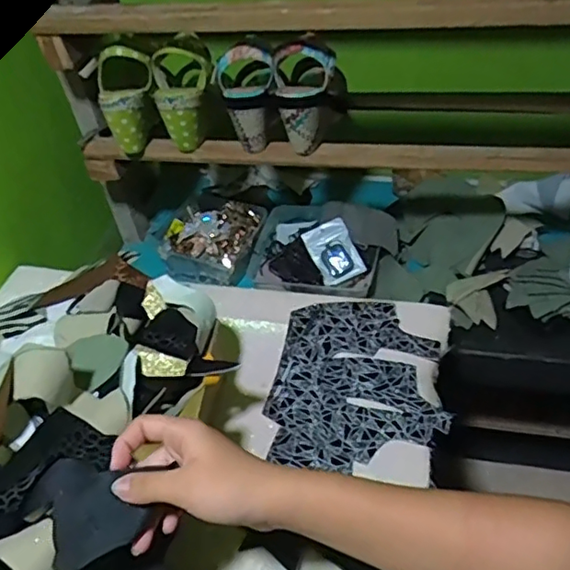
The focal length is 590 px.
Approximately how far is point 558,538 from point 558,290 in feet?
1.976

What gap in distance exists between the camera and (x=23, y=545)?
0.433m

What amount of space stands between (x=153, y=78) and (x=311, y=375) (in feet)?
1.478

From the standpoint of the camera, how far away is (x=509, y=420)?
1.153 meters

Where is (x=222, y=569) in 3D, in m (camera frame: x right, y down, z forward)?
(-0.059, 0.265, 0.546)

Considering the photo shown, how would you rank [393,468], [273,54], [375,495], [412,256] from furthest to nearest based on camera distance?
[412,256]
[273,54]
[393,468]
[375,495]

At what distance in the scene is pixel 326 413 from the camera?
2.126ft

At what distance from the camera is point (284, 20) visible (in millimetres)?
674

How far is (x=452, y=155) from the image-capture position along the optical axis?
747 mm

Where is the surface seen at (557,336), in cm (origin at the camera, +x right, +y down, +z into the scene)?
(38.5, 7.3, 82.7)

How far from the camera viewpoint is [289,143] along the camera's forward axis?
789 mm

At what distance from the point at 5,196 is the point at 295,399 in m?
0.498

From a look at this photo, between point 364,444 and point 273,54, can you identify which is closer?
point 364,444

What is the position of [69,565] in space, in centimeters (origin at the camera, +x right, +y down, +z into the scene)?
(-14.0, 18.2, 38.1)

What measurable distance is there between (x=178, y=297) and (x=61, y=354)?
155mm

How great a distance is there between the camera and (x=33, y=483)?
43.9 centimetres

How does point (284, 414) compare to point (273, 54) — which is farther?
point (273, 54)

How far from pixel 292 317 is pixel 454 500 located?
15.41 inches

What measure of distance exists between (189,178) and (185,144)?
36.9cm

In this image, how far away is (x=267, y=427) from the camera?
2.133 feet

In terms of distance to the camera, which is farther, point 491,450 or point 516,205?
point 491,450

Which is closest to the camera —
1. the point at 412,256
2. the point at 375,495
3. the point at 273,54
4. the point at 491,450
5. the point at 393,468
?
the point at 375,495

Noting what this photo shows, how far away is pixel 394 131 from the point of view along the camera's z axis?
3.311ft
